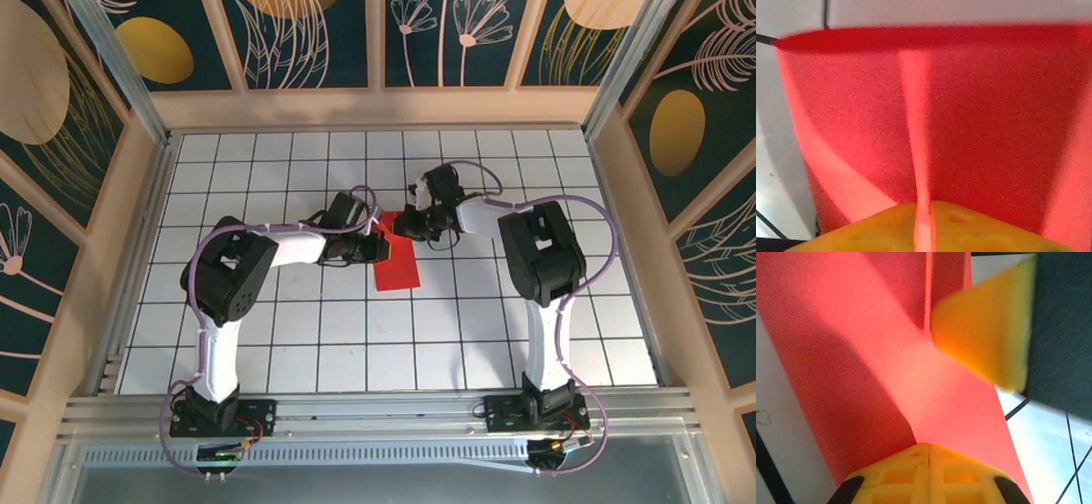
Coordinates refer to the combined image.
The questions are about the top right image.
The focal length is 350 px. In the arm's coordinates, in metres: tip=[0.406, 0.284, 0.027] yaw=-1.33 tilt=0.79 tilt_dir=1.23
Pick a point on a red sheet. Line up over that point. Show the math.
Red sheet: pixel (994, 116)
Going straight down, the gripper lands at: (951, 205)
Error right in the picture: about 0.020 m
Error up in the picture: about 0.029 m
Picture right, in the arm's axes = (cos(yaw), sin(yaw)) = (cos(-1.33), sin(-1.33)) = (0.238, -0.971)
Picture up, in the arm's axes = (-sin(yaw), cos(yaw)) = (0.971, 0.238)
Move = error right * picture right + error up * picture up = 0.020 * (0.238, -0.971) + 0.029 * (0.971, 0.238) = (0.033, -0.013) m
Target = tip + move = (0.406, 0.284) + (0.033, -0.013) = (0.439, 0.271) m
Distance to move = sqrt(0.033^2 + (-0.013)^2) = 0.035 m
Lined up before moving (within 0.02 m)? 0.035 >= 0.02, so no
